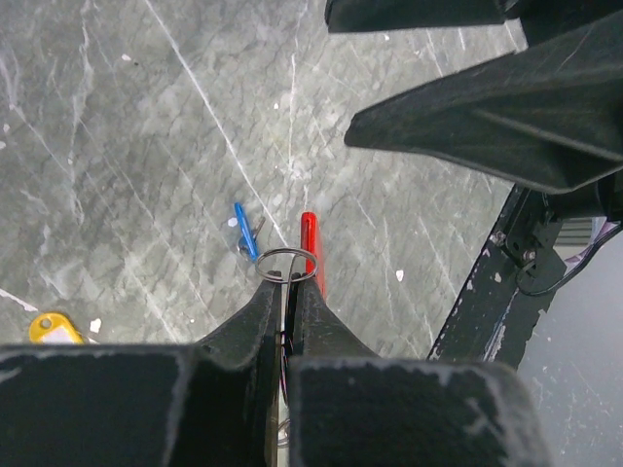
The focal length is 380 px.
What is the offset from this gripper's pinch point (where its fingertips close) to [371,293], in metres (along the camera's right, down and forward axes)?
(0.052, 0.031, 0.184)

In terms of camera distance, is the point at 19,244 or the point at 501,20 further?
the point at 19,244

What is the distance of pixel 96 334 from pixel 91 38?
19.1cm

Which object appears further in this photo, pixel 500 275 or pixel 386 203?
pixel 500 275

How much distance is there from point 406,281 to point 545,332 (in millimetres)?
209

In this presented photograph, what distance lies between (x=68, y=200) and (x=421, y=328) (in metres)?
0.30

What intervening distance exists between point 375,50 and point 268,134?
0.443 ft

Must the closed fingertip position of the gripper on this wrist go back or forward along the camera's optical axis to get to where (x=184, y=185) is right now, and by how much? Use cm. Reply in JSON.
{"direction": "forward", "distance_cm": 11.9}

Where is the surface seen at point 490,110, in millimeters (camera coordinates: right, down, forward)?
(49, -34, 103)

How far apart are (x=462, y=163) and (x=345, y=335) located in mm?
74

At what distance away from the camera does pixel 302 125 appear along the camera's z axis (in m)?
0.31

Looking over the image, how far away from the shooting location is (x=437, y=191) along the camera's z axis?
0.37m

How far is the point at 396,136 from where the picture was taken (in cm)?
11.2

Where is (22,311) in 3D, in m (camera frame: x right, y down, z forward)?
(-0.173, 0.046, 0.226)

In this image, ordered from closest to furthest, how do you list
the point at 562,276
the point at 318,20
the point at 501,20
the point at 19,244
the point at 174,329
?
the point at 501,20
the point at 19,244
the point at 174,329
the point at 318,20
the point at 562,276

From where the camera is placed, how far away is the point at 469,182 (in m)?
0.39

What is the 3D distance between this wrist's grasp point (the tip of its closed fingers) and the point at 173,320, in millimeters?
154

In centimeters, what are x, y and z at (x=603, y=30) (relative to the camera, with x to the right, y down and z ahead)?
(6.3, -4.4, 8.2)

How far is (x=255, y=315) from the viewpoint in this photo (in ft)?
0.32

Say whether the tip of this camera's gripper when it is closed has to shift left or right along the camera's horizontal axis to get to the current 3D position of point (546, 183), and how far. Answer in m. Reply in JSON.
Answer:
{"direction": "right", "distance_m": 0.078}

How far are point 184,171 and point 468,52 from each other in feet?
1.04

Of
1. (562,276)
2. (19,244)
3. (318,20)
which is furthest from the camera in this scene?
(562,276)

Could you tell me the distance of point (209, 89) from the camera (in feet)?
0.91

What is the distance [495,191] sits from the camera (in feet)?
1.33

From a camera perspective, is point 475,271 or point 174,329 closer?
point 174,329

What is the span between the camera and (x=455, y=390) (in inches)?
1.26

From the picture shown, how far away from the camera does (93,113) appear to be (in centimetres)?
24.4
